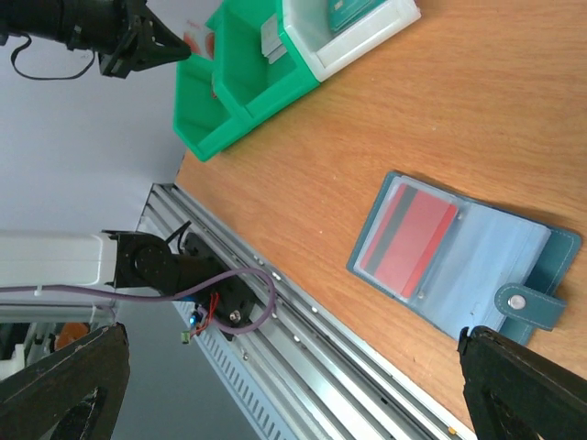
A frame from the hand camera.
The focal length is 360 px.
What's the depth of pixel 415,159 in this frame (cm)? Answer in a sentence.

The picture puts pixel 415,159 at a depth of 32.7 centimeters.

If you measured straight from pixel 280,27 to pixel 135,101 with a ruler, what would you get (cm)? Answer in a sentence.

Pixel 280,27 and pixel 135,101 are 38.4 centimeters apart.

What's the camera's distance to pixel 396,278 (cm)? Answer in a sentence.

The camera's distance to pixel 396,278 comes out to 30.4 centimeters.

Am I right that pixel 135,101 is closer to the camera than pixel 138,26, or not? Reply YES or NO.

NO

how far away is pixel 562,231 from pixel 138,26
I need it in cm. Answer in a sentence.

The direct distance between pixel 138,26 and pixel 562,231 works out to 42.9 centimeters.

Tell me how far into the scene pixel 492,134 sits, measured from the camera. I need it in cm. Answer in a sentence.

Measured from the camera, pixel 492,134 is 28.2 centimeters away.

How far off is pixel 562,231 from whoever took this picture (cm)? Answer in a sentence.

Pixel 562,231 has a depth from the camera of 23.3 centimeters.

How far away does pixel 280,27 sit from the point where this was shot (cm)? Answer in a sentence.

The camera's distance to pixel 280,27 comes out to 38.2 centimeters.

